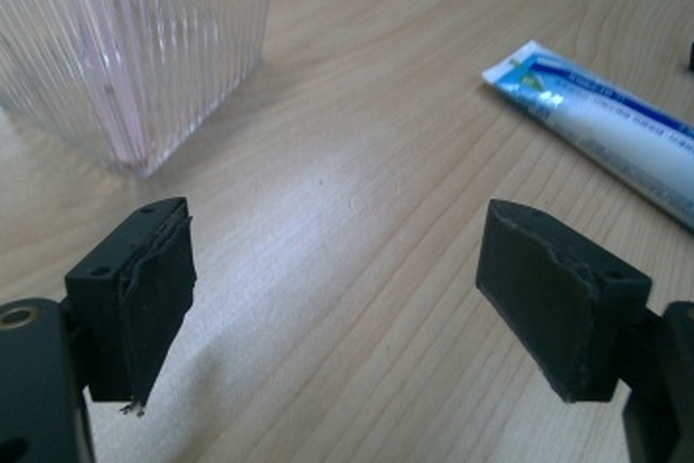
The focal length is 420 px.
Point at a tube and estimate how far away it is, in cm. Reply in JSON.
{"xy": [619, 132], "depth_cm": 20.1}
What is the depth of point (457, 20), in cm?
26.1
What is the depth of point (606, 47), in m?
0.274
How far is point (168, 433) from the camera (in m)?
0.132
